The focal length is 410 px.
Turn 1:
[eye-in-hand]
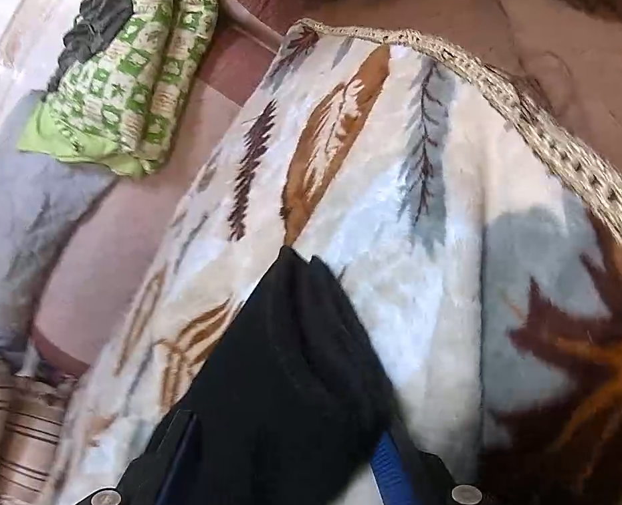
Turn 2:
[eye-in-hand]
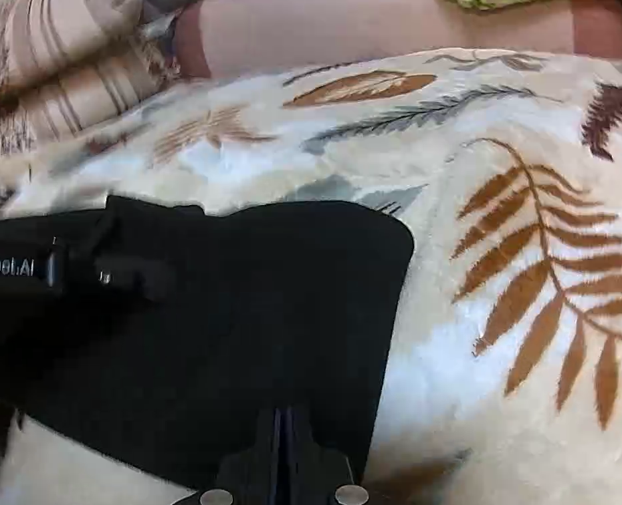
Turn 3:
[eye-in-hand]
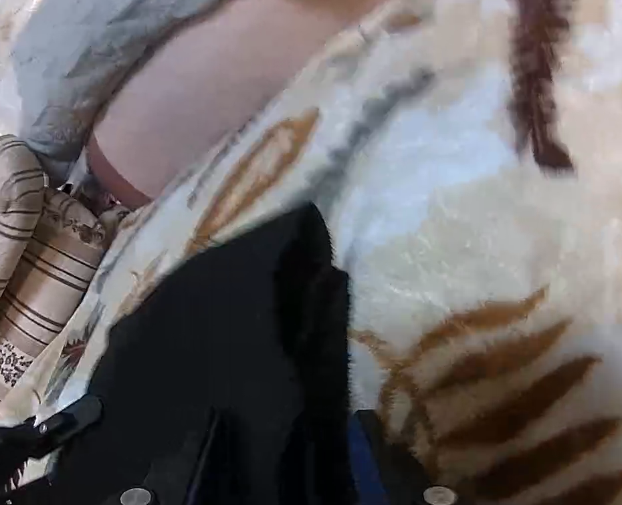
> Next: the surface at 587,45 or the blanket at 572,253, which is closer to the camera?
The blanket at 572,253
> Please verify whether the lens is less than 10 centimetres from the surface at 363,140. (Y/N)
N
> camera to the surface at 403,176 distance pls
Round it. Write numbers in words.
Eighteen centimetres
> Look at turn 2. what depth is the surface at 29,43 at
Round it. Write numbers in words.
Forty-three centimetres
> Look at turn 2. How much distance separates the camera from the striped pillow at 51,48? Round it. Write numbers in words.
Forty-four centimetres
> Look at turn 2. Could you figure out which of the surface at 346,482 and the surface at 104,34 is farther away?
The surface at 104,34
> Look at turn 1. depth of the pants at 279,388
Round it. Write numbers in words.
Fifteen centimetres
